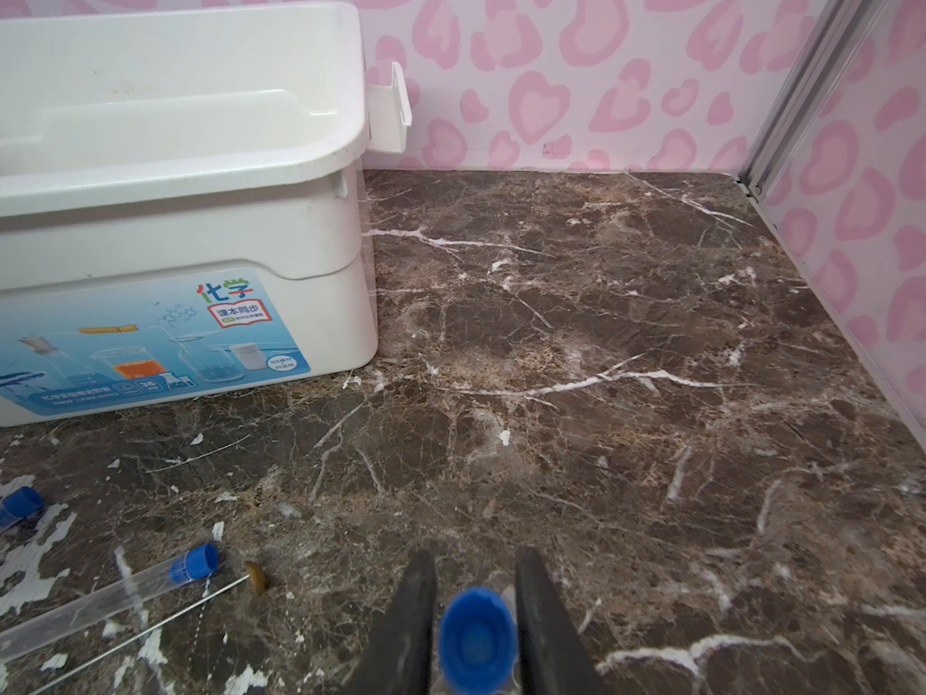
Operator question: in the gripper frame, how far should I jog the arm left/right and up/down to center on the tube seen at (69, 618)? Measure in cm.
left by 22.0 cm, down by 13.2 cm
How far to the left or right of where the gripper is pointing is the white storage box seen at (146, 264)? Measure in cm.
left by 15.7 cm
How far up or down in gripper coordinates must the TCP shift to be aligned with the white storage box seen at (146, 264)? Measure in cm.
up by 3.7 cm
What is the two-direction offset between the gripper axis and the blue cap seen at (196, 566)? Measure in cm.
left by 15.2 cm, down by 11.1 cm
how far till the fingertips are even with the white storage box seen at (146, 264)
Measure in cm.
~12.7 cm
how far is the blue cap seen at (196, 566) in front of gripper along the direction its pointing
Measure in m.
~0.082 m
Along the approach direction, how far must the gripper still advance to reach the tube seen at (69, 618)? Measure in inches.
~2.7 in
